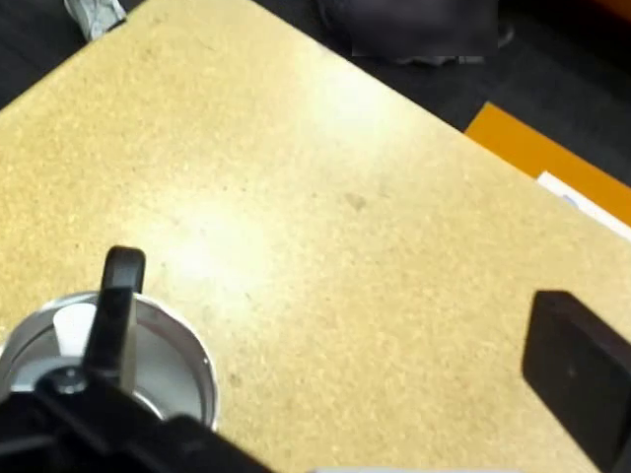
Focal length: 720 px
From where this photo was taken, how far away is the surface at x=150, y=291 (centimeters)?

Looks like 40 cm.

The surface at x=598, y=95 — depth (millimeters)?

About 1705 mm.

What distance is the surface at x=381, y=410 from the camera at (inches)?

The surface at x=381, y=410 sits about 16 in away.

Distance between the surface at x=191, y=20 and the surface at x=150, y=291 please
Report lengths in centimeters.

Around 22 cm.

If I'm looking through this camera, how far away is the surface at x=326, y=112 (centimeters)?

Approximately 51 cm.

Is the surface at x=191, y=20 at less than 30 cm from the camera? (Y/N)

N.

